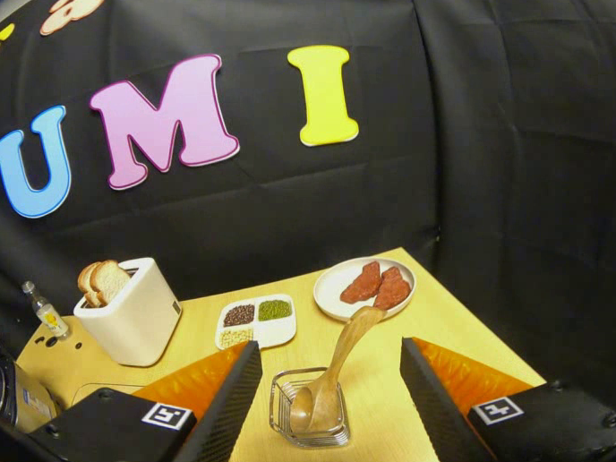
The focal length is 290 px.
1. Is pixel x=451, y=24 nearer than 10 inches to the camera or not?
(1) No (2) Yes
(1) No
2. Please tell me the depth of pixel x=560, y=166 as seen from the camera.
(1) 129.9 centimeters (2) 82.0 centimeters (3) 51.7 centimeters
(3) 51.7 centimeters
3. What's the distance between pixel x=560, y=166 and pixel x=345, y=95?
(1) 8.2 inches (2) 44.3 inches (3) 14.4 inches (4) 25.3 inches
(4) 25.3 inches
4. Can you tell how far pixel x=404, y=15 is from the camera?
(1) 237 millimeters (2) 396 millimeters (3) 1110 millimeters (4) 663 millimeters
(4) 663 millimeters
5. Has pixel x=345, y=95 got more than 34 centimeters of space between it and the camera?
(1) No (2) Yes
(2) Yes
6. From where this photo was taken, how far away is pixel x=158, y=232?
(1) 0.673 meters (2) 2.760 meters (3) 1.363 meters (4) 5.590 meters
(1) 0.673 meters
